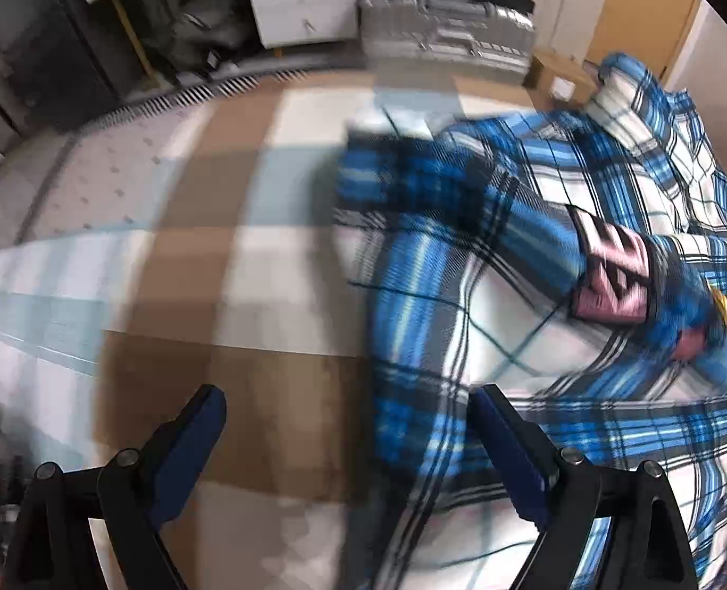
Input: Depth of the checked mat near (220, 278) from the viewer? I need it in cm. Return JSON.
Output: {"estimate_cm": 13.8}
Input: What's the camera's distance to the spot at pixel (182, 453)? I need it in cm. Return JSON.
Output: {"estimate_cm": 6.9}
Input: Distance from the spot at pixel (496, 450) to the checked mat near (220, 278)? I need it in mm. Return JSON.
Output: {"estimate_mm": 129}
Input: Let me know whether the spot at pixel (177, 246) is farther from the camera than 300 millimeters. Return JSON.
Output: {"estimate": false}
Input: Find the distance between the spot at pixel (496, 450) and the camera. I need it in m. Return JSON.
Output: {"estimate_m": 0.083}
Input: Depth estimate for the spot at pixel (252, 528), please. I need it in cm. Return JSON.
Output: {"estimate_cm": 9.6}
